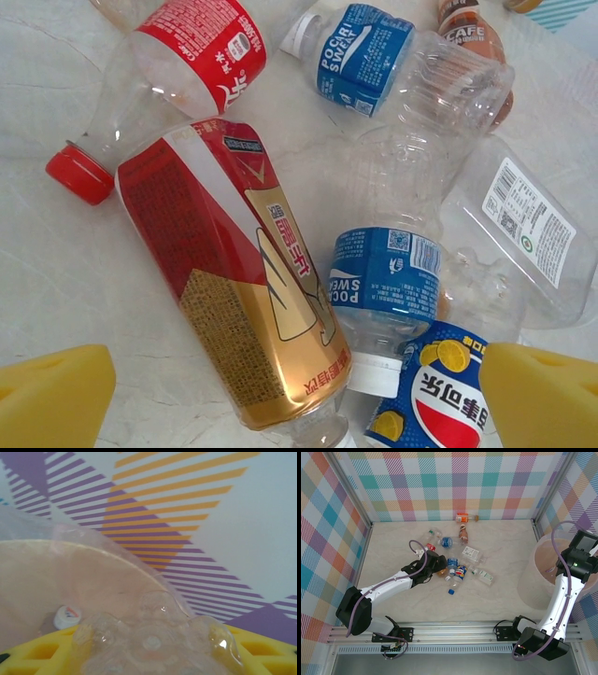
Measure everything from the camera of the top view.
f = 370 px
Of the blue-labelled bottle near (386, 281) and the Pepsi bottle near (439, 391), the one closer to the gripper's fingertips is the blue-labelled bottle.
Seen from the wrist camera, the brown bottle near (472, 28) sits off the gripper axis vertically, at 9 cm up.
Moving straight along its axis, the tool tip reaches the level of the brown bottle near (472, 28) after 27 cm.
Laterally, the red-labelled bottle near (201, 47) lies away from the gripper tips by 5 cm to the left.
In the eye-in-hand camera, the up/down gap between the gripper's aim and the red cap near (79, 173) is 2 cm up.
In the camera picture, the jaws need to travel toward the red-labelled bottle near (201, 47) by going up.
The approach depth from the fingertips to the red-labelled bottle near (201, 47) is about 13 cm.
